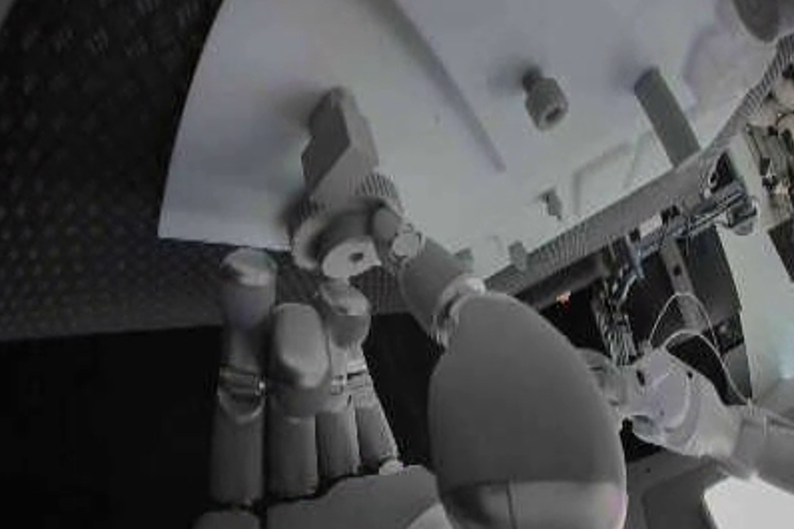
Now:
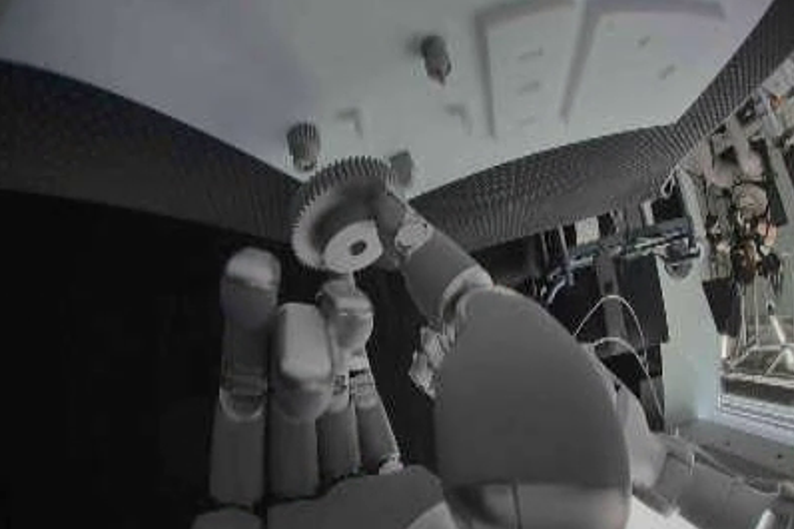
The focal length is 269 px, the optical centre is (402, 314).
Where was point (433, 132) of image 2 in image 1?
[539, 224]
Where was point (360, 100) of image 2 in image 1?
[500, 225]
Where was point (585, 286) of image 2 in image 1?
[656, 277]
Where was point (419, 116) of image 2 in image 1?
[532, 220]
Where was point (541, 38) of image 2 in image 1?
[613, 167]
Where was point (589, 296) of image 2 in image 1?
[660, 284]
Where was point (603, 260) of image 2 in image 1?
[668, 244]
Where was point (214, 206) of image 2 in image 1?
[377, 301]
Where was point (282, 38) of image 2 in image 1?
[467, 211]
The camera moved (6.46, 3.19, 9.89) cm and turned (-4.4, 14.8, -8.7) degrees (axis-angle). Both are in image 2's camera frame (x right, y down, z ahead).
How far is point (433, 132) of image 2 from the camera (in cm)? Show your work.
Match in image 1: (539, 224)
Lens distortion: too large to triangulate
Estimated depth ≈ 19.2 cm
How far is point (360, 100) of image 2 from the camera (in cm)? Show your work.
Match in image 1: (500, 225)
Lens distortion: too large to triangulate
Estimated depth ≈ 14.6 cm
